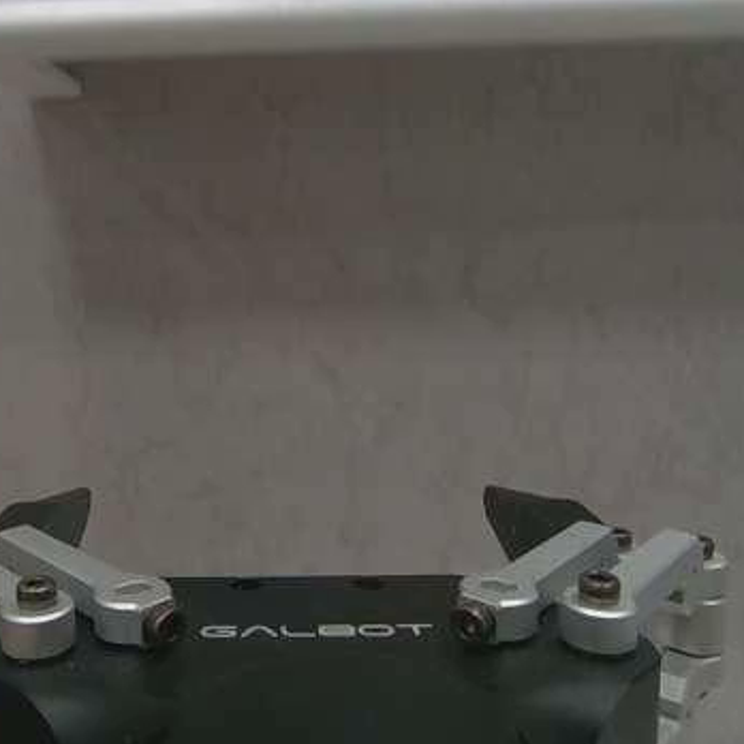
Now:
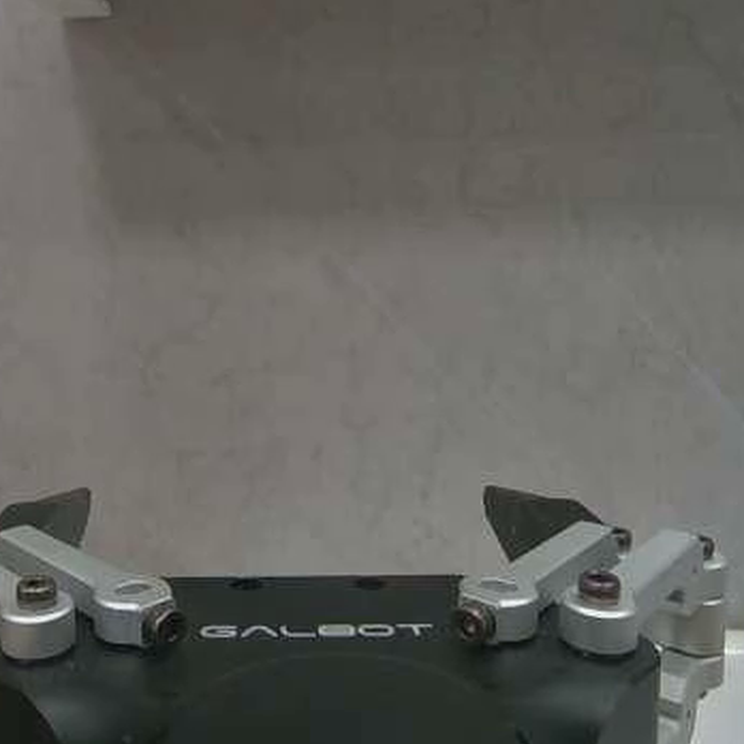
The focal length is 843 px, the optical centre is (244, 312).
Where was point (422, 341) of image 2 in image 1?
[425, 447]
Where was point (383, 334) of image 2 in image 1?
[382, 440]
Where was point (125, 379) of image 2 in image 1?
[98, 489]
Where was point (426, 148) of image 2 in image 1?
[426, 238]
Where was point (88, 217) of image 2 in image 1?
[58, 311]
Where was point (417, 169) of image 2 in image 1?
[417, 261]
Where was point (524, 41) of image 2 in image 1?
[531, 123]
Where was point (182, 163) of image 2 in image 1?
[160, 254]
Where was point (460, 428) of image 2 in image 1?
[468, 543]
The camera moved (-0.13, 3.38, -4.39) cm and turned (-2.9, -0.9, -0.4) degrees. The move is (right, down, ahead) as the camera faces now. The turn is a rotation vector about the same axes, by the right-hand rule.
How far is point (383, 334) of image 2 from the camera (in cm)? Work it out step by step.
In image 1: (382, 440)
Lens distortion: small
With the camera's turn undone = (382, 440) rotated by (2.9, 0.9, 0.4) degrees = (394, 398)
Disparity in y = 398 - 334 = 64 px
Pixels from centre = 398 - 312 = 86 px
Depth = (focal length * move down - pixels from centre * move ahead) / disparity = (843 * 3.38 - 86 * (-4.39)) / 64 = (2849.34 - (-377.54)) / 64 = 3226.88 / 64 = 50.4 cm
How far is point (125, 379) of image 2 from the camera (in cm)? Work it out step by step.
In image 1: (98, 489)
Lens distortion: small
With the camera's turn undone = (98, 489) rotated by (2.9, 0.9, 0.4) degrees = (112, 444)
Disparity in y = 444 - 379 = 65 px
Pixels from centre = 444 - 312 = 132 px
Depth = (focal length * move down - pixels from centre * move ahead) / disparity = (843 * 3.38 - 132 * (-4.39)) / 65 = (2849.34 - (-579.48)) / 65 = 3428.82 / 65 = 52.8 cm
